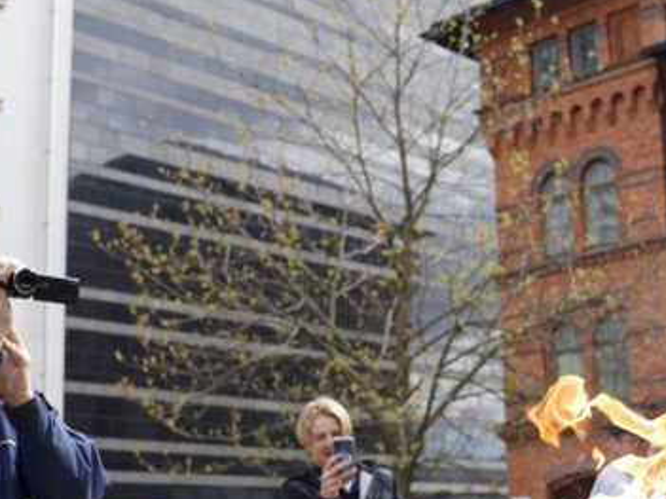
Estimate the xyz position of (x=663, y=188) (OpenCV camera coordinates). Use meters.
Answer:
(7.42, -1.41, 28.13)

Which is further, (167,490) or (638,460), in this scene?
(167,490)

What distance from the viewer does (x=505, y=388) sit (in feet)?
69.8

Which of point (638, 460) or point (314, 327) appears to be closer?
point (638, 460)

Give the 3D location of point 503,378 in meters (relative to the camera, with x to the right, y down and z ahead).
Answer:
(3.07, 2.32, 22.74)

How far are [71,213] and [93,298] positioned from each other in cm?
276

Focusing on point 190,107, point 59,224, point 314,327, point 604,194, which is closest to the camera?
point 314,327

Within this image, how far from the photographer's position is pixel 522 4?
100ft

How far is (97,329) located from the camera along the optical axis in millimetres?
41933

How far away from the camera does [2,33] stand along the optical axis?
38.5 metres

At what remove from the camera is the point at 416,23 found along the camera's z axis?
22491 millimetres

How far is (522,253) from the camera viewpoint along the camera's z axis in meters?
25.0

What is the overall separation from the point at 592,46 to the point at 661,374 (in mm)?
8047

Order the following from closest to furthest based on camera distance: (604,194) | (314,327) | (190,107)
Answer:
(314,327)
(604,194)
(190,107)

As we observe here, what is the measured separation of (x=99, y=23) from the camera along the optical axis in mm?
44214

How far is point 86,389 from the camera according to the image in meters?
41.3

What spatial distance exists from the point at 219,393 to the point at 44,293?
3917 cm

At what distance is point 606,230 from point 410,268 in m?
11.1

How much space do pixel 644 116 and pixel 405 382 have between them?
12501 mm

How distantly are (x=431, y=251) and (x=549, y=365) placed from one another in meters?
9.04

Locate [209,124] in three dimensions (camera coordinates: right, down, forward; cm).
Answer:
(-427, -442, 4740)

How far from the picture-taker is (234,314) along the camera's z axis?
20.2 meters

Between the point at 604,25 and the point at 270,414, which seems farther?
the point at 270,414
